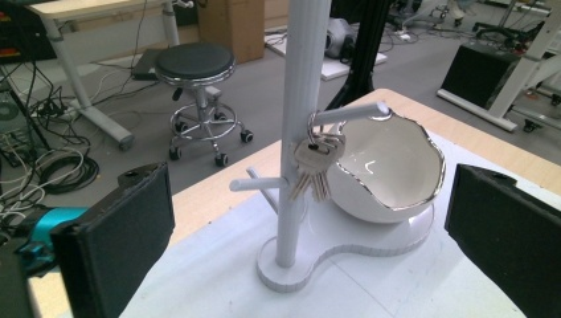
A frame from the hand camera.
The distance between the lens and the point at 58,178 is 119.1 cm.
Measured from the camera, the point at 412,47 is 272.7 cm away.
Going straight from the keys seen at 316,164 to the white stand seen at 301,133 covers 2.2 cm.
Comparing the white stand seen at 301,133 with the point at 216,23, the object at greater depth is the point at 216,23.
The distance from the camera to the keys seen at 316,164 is 17.8 cm.
